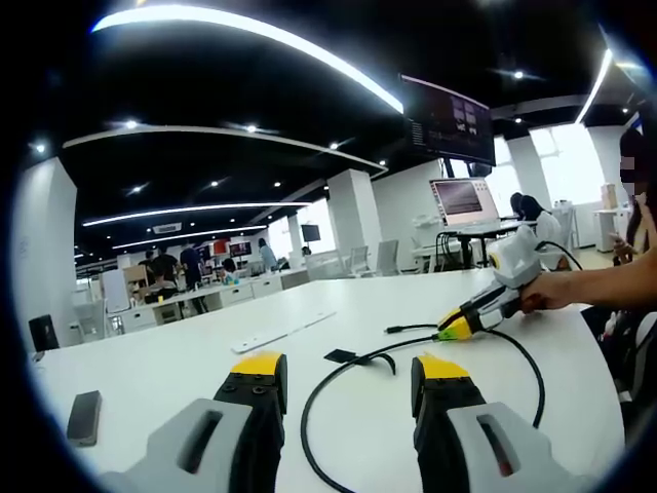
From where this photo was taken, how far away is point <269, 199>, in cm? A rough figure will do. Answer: 567
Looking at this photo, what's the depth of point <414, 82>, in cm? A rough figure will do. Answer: 64
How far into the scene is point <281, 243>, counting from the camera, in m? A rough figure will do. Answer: 5.86
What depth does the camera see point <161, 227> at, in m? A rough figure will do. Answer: 4.33
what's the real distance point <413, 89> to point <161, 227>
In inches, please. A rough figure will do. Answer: 256
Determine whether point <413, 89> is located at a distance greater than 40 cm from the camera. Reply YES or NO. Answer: YES
